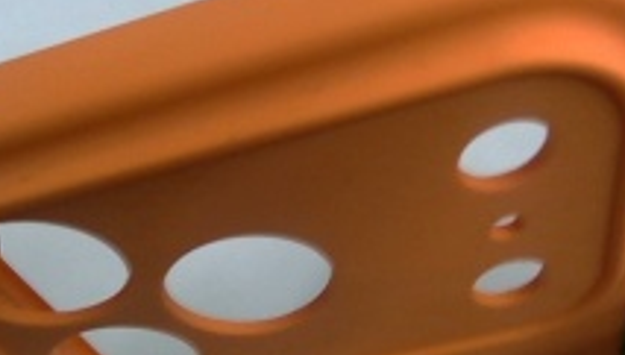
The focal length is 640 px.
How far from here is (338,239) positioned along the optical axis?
63 mm

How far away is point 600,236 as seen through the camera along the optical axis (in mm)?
78

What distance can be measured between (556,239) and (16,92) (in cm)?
6.1

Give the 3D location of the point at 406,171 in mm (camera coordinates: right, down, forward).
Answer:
(9, -1, 64)

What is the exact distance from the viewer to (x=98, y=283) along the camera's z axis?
228 millimetres

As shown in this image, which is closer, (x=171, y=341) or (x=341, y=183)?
(x=341, y=183)

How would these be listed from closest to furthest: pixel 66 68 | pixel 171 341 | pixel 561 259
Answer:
1. pixel 66 68
2. pixel 561 259
3. pixel 171 341

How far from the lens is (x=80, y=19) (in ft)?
1.034

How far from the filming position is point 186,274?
0.802 feet

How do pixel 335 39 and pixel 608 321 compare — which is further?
pixel 608 321

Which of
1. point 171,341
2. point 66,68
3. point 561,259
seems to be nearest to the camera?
point 66,68

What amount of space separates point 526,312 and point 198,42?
61 millimetres

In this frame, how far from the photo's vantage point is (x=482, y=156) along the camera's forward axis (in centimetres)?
36.2

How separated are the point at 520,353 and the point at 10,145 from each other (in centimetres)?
7.6

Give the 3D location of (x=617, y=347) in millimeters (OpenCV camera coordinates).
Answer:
(44, 24, 98)

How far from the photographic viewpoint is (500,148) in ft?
1.227

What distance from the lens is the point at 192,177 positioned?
0.059 meters

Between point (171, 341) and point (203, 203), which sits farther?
point (171, 341)

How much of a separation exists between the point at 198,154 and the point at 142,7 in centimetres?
30.7

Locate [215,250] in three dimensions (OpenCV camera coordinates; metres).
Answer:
(-0.040, 0.029, 0.257)

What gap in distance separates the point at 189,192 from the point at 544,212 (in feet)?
0.129

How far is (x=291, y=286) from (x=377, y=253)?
193mm

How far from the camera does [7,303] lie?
0.223 feet
